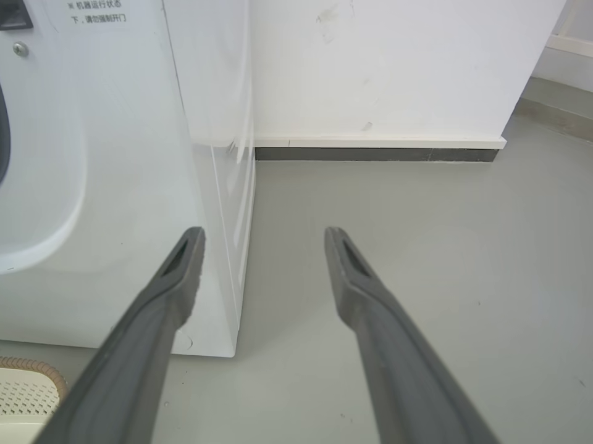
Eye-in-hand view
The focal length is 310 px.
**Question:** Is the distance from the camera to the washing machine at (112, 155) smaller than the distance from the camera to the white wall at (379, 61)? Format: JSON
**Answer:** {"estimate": true}

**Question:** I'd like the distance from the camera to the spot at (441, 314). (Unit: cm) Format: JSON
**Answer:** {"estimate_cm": 57.8}

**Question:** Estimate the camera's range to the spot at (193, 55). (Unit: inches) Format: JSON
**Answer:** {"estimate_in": 7.9}

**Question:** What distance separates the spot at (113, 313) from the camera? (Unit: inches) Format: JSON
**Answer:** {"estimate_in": 14.4}

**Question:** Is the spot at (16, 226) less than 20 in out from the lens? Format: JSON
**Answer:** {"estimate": true}

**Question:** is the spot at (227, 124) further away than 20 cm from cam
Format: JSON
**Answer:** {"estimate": true}

